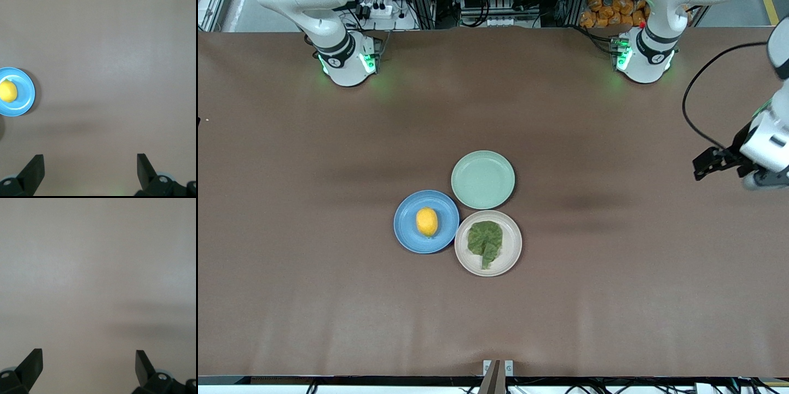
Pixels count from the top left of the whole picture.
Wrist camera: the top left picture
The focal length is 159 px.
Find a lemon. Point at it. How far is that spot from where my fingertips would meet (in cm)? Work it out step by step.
Where the fingertips would meet: at (91, 156), depth ≈ 16.4 cm
Lemon: at (7, 90), depth ≈ 59.4 cm
Forward = object depth - fingertip depth = 59.4 - 16.4 = 43.0 cm
Right of the fingertips ≈ -34.3 cm
Down from the fingertips ≈ -9.1 cm
Straight-line distance = √(forward² + right² + down²) = √(43.0² + (-34.3)² + (-9.1)²) = 55.8 cm
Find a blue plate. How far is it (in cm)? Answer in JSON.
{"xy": [25, 104], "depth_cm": 65.4}
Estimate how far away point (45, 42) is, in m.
0.629
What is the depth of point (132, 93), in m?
0.649
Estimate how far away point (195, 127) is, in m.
0.663
